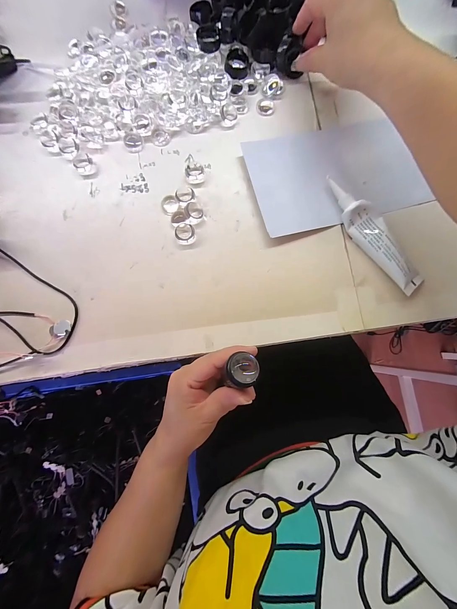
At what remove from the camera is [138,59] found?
0.957 ft

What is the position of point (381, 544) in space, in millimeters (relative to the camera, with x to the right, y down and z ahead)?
(114, 179, 189)

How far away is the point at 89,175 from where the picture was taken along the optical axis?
0.935 feet

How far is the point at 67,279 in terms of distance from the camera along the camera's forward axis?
0.867 feet

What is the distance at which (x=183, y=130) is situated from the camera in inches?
11.70

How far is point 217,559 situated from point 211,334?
0.612ft

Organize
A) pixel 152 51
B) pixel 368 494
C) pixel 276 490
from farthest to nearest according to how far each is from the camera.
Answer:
1. pixel 152 51
2. pixel 276 490
3. pixel 368 494

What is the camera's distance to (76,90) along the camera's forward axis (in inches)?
11.33

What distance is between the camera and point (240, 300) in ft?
0.878

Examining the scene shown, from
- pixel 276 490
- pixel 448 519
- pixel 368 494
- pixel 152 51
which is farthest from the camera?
pixel 152 51

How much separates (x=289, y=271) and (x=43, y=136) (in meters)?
0.312

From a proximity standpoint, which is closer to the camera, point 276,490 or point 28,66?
point 276,490

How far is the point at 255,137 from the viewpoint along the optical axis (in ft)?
0.982

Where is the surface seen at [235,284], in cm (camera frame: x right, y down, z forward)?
(0.8, -2.1, 26.9)

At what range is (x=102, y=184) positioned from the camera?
28.3 centimetres

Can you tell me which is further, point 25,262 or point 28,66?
point 28,66

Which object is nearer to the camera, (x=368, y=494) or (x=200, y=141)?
(x=368, y=494)

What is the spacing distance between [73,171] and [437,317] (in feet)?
1.401

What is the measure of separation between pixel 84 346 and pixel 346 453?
0.975 ft

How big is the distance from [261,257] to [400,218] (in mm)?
159

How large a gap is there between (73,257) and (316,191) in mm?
273

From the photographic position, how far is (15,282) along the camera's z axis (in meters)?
0.261

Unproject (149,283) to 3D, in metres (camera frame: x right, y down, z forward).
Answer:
(-0.084, -0.022, 0.269)
